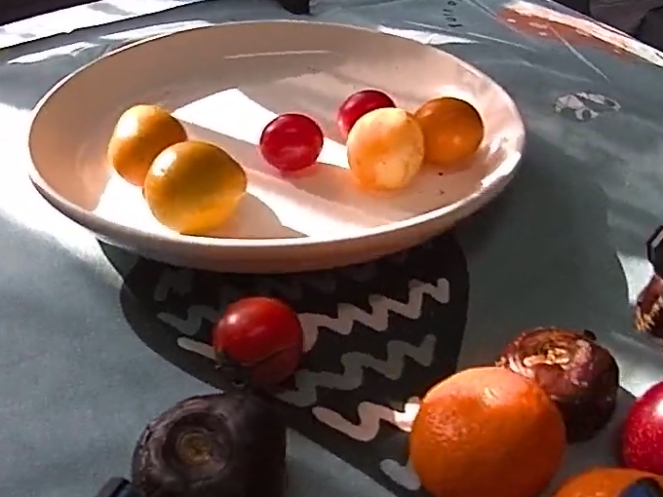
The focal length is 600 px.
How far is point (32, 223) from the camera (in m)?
0.249
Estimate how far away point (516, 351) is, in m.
0.199
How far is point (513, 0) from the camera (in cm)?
55.6
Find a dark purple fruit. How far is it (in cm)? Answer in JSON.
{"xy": [209, 467], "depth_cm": 15.1}
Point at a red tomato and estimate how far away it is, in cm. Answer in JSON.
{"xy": [257, 334], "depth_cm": 18.6}
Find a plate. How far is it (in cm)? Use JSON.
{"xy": [224, 79], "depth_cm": 35.5}
